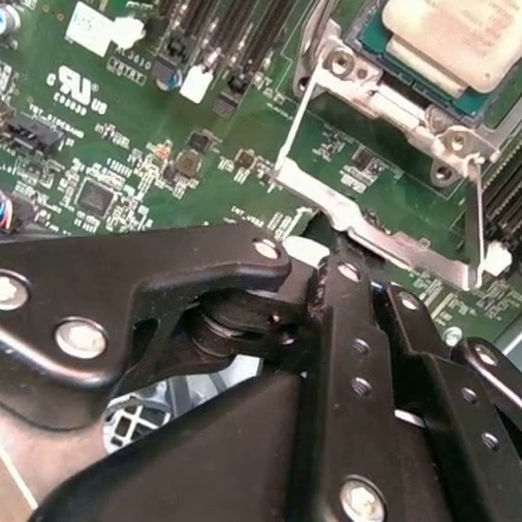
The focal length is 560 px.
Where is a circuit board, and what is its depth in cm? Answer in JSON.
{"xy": [135, 157], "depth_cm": 19.2}
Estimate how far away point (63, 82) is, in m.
0.180
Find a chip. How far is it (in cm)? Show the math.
Location: (95, 199)
Edges: (79, 191), (110, 206)
Size in the image = √((110 − 79)² + (206 − 191)²) = 34 px
Physical size ≈ 1.2 cm
Depth = focal length × physical size ÷ size in the image = 560 × 1.2 ÷ 34 = 19.8 cm
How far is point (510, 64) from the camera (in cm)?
16.6
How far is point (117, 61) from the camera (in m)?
0.177
